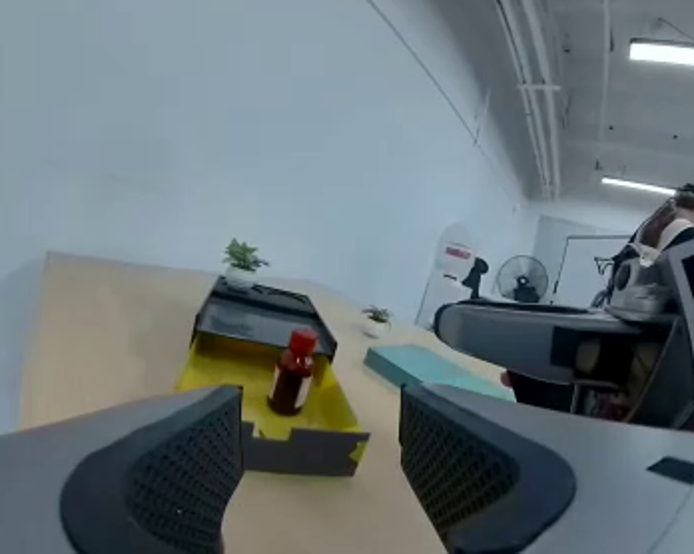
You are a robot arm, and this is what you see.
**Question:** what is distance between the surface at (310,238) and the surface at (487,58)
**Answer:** The vector from the surface at (310,238) to the surface at (487,58) has a length of 2.652 m.

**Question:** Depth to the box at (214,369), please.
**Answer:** From the viewpoint of this photo, the box at (214,369) is 0.396 m away.

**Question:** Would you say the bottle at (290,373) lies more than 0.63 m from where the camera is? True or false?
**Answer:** false

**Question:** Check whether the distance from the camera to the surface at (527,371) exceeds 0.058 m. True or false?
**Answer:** true

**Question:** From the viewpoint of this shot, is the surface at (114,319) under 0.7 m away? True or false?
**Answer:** true

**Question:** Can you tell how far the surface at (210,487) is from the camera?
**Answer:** The estimated depth of the surface at (210,487) from the camera is 0.074 m.

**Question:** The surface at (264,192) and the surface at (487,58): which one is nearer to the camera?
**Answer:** The surface at (264,192) and the surface at (487,58) differ in depth, and the closer of them is the surface at (264,192).

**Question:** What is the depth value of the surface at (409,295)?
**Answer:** Seen from the camera, the surface at (409,295) lies at a depth of 2.265 m.

